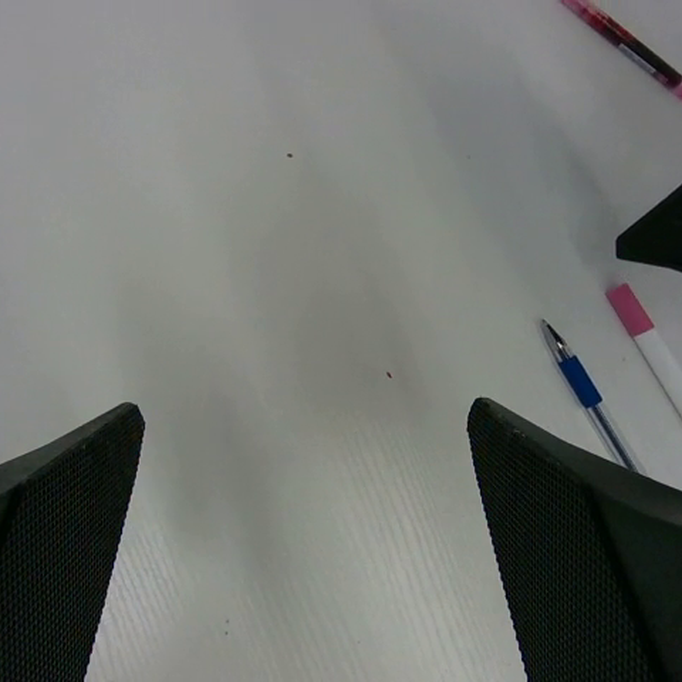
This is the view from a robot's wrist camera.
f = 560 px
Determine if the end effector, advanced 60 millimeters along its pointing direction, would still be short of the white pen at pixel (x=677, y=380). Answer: Yes
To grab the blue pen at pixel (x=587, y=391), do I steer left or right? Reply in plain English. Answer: The side of the gripper that the blue pen at pixel (x=587, y=391) is on is the right.
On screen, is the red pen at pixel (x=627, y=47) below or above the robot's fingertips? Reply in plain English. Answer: The red pen at pixel (x=627, y=47) appears above the robot's fingertips in the 2D image.
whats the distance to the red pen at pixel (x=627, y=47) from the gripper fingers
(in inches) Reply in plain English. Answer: The red pen at pixel (x=627, y=47) lies roughly 15.1 inches from the fingertips.
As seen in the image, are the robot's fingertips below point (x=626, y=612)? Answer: No.
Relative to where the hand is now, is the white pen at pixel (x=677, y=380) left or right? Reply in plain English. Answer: Relative to my fingers, the white pen at pixel (x=677, y=380) is on my right.
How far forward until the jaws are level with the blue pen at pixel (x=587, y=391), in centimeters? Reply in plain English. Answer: Looking down the gripper's axis, the fingertips are behind the blue pen at pixel (x=587, y=391) by 9.4 centimeters.
